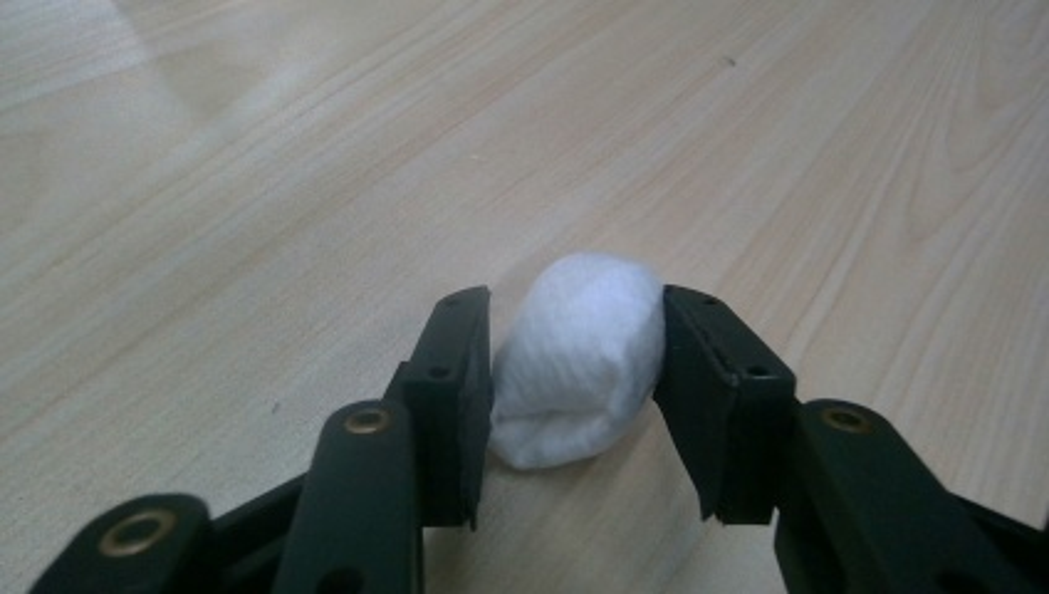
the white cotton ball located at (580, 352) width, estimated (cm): 2.8
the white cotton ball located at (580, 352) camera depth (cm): 8.8
